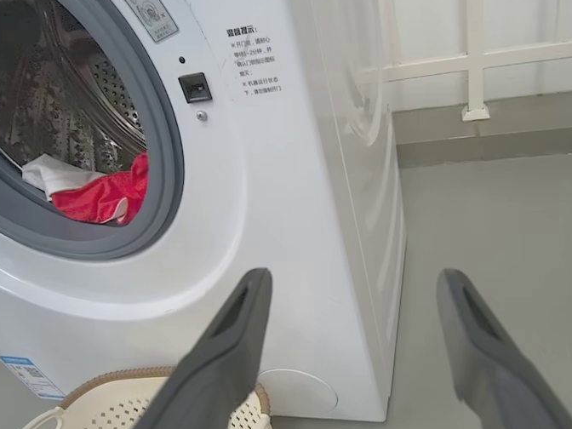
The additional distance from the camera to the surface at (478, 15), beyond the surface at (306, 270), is 66.1 cm.
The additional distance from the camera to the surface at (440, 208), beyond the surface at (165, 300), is 45.1 cm.
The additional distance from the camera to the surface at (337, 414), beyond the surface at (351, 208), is 12.6 cm.
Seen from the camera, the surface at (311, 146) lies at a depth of 32.9 cm.
